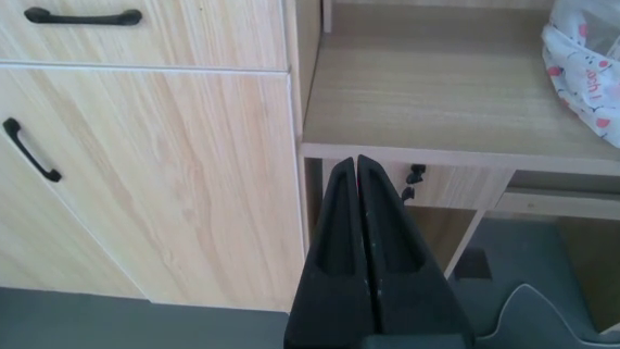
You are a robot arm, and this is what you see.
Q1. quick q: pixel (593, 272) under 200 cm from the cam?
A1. yes

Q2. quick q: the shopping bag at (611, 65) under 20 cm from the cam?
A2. no

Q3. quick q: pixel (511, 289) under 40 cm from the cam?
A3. no

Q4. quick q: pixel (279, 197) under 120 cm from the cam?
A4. yes

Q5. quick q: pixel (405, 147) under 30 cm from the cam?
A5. no

